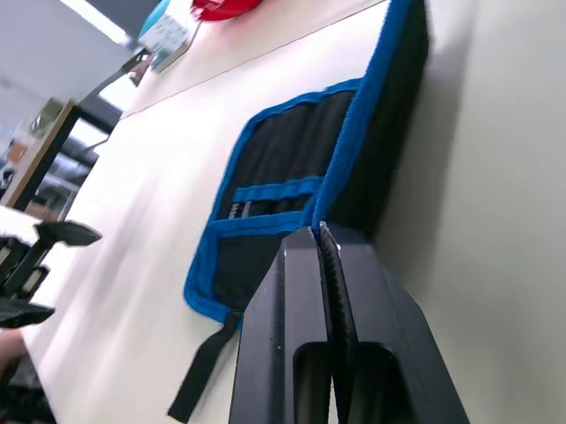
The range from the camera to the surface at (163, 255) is 35.3 cm.
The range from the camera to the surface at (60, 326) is 45.7 cm.
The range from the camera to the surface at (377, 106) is 15.5 cm.
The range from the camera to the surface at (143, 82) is 76.9 cm.
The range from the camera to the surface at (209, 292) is 24.3 cm.
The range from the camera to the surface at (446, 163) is 16.9 cm.
